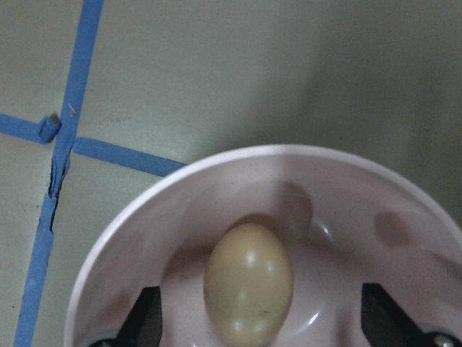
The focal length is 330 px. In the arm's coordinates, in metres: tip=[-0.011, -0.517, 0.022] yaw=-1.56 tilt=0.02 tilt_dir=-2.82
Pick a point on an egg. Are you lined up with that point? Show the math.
Egg: at (249, 275)
Going straight down, the gripper lands at: (258, 294)
Gap right in the picture ≈ -0.005 m
Gap up in the picture ≈ 0.013 m
Picture right, in the arm's axes = (cos(yaw), sin(yaw)) = (cos(-1.56), sin(-1.56)) = (0.011, -1.000)
Picture up, in the arm's axes = (-sin(yaw), cos(yaw)) = (1.000, 0.011)
Move = gap right × picture right + gap up × picture up = -0.005 × (0.011, -1.000) + 0.013 × (1.000, 0.011) = (0.013, 0.005) m
Goal = tip + move = (-0.011, -0.517) + (0.013, 0.005) = (0.002, -0.512) m
Length of the move = √(0.013² + 0.005²) = 0.014 m
Lined up (within 0.02 m)? 0.014 < 0.02, so yes
